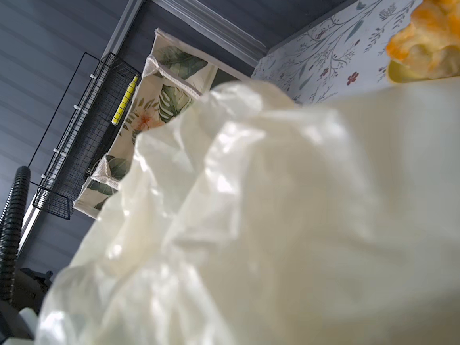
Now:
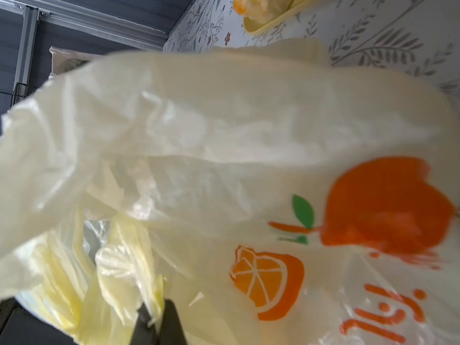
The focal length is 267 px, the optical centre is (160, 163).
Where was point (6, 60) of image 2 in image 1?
[105, 26]
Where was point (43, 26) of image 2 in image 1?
[147, 4]
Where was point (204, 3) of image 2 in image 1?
[330, 30]
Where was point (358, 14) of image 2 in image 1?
out of view
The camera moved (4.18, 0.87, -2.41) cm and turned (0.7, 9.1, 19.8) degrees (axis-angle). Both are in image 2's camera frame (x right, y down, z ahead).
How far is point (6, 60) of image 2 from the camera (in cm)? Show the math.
Match in image 1: (105, 26)
Lens distortion: small, but non-square pixels can throw off triangulation
Depth by eye ~ 71.6 cm
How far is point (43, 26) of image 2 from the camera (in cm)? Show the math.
Match in image 1: (147, 4)
Lens distortion: small, but non-square pixels can throw off triangulation
Depth by eye ~ 74.1 cm
